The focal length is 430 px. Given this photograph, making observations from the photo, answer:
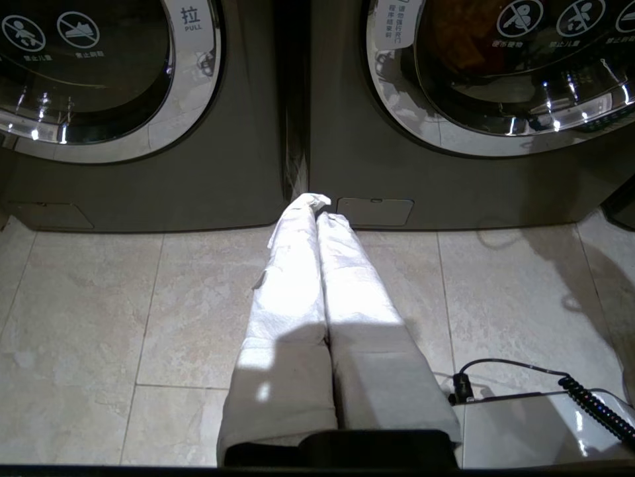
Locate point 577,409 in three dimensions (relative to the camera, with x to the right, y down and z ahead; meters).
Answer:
(0.381, 0.251, 0.670)

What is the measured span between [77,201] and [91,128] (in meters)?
0.256

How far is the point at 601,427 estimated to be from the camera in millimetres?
659

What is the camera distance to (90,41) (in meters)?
0.584

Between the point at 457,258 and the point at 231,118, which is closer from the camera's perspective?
the point at 231,118

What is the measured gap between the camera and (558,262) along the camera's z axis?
42.01 inches

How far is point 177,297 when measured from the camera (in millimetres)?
999

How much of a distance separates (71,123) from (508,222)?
957mm

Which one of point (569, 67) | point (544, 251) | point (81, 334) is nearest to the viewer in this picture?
point (569, 67)

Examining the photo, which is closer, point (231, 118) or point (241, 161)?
point (231, 118)

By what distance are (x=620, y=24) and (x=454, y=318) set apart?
0.605 metres

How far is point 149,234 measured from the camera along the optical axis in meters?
1.071

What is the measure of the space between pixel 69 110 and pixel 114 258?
1.449 ft

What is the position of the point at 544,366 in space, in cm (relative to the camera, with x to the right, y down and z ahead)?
(47.4, 26.8, 95.1)

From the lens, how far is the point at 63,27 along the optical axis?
0.562 metres

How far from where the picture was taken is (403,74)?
2.134ft

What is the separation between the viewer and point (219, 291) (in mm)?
1010

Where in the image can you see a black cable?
(513,364)
